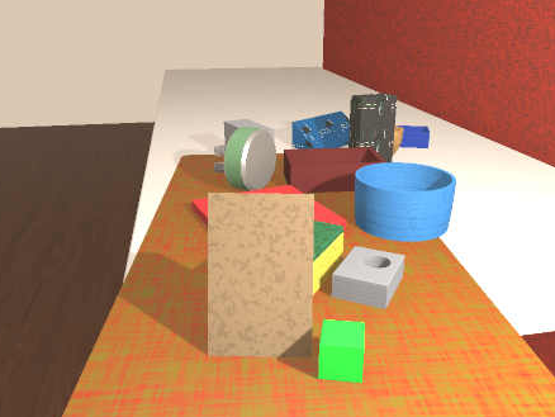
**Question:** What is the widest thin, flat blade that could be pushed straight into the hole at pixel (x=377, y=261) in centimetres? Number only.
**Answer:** 2.4

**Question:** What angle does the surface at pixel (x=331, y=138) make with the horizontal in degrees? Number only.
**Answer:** 35

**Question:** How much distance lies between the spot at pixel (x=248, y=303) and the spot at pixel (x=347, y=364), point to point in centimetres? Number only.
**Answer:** 8.2

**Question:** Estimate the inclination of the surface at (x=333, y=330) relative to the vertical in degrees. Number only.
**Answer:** 90

